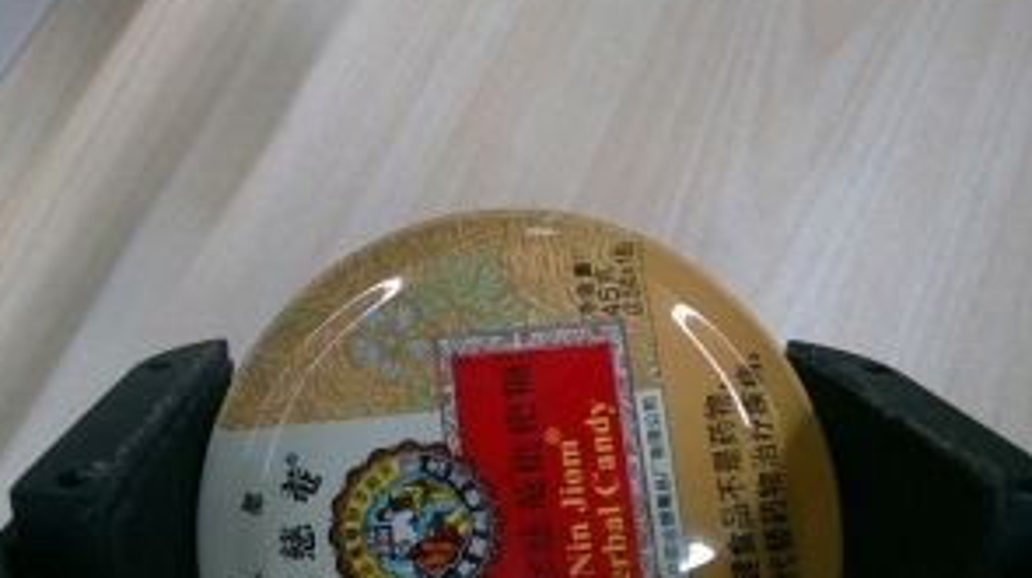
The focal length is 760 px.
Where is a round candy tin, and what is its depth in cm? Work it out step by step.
Position in the image: (522, 509)
Edges: (204, 483), (830, 483)
Size in the image = 830 - 204 = 626 px
Actual size ≈ 6.5 cm
Distance = focal length · actual size / size in the image = 760 · 6.5 / 626 = 7.9 cm
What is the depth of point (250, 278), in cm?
15.9
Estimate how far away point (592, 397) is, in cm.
7.8
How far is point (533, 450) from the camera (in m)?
0.077
